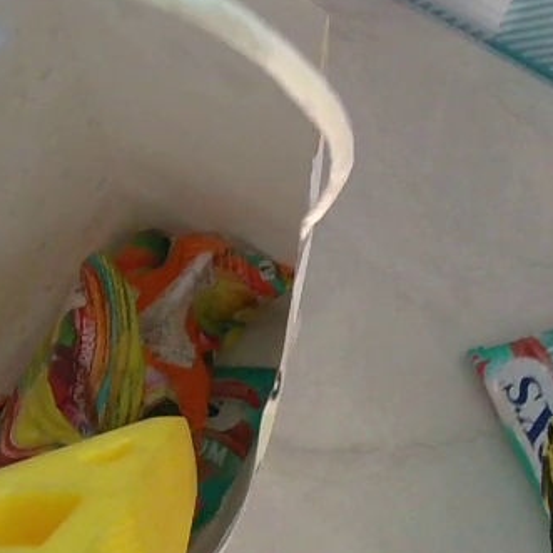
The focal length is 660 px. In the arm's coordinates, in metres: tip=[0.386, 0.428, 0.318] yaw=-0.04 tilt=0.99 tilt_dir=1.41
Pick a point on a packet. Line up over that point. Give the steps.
Packet: pixel (241, 390)
Spot straight below the gripper: (268, 546)
Error right in the picture ~ -0.020 m
Error up in the picture ~ 0.075 m
Picture right, in the arm's axes = (cos(yaw), sin(yaw)) = (cos(-0.04), sin(-0.04)) = (0.999, -0.040)
Picture up, in the arm's axes = (-sin(yaw), cos(yaw)) = (0.040, 0.999)
Move = error right * picture right + error up * picture up = -0.020 * (0.999, -0.040) + 0.075 * (0.040, 0.999) = (-0.017, 0.076) m
Goal = tip + move = (0.386, 0.428) + (-0.017, 0.076) = (0.369, 0.504) m
Length of the move = sqrt((-0.017)**2 + 0.076**2) = 0.078 m
Lined up before moving (within 0.02 m)? 0.078 >= 0.02, so no
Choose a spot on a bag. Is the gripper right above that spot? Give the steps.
Bag: pixel (74, 114)
Spot straight below the gripper: (268, 546)
Error right in the picture ~ -0.096 m
Error up in the picture ~ 0.151 m
Picture right, in the arm's axes = (cos(yaw), sin(yaw)) = (cos(-0.04), sin(-0.04)) = (0.999, -0.040)
Picture up, in the arm's axes = (-sin(yaw), cos(yaw)) = (0.040, 0.999)
Move = error right * picture right + error up * picture up = -0.096 * (0.999, -0.040) + 0.151 * (0.040, 0.999) = (-0.090, 0.155) m
Goal = tip + move = (0.386, 0.428) + (-0.090, 0.155) = (0.296, 0.583) m
Length of the move = sqrt((-0.090)**2 + 0.155**2) = 0.179 m
Lined up (within 0.02 m)? 0.179 >= 0.02, so no
